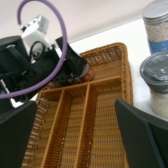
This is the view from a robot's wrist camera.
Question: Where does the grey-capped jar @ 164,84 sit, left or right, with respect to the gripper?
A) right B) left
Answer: A)

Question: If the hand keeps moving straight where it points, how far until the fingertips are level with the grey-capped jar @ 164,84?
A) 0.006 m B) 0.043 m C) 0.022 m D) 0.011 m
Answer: B)

